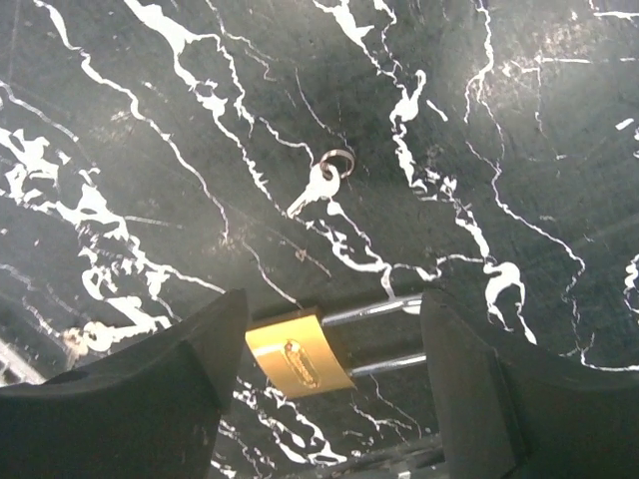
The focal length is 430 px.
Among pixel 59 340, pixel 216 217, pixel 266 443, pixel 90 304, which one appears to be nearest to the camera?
pixel 216 217

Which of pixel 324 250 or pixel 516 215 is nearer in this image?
pixel 516 215

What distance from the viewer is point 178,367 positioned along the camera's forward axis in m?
0.09

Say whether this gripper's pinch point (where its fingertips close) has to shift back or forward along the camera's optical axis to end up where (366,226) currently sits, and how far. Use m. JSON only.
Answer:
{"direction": "forward", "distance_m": 0.058}

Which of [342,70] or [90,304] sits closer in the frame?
[342,70]

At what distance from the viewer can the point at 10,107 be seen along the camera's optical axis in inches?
7.93

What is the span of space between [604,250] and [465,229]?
66 mm

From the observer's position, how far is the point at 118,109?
7.66 inches

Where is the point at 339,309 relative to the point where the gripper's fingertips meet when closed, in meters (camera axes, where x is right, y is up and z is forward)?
(0.012, -0.019, 0.084)

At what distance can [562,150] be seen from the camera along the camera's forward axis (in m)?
0.17

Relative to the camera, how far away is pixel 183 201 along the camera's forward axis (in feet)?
0.70

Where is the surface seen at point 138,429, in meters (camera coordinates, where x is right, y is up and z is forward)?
(-0.029, -0.030, 0.069)

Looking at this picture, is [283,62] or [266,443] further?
[266,443]

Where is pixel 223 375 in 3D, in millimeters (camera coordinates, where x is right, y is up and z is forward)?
(-27, -38, 121)

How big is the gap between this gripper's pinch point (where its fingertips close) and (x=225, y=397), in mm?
44

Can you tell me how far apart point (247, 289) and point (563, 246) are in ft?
0.53

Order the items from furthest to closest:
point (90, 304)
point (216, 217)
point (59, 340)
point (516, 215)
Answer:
point (59, 340) → point (90, 304) → point (216, 217) → point (516, 215)

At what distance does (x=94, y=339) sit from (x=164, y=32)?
193 mm

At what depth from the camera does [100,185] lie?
0.22 metres

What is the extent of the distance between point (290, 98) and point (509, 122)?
0.09m

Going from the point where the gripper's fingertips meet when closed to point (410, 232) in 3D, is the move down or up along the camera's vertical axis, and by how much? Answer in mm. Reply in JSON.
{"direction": "up", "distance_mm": 23}

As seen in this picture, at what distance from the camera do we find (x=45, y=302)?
0.875ft

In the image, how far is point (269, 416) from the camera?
29.7cm

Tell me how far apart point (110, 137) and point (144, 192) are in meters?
0.03

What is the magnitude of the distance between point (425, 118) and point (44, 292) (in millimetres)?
238

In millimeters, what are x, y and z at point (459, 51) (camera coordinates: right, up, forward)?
(53, 71, 162)

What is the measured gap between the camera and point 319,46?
0.17 metres
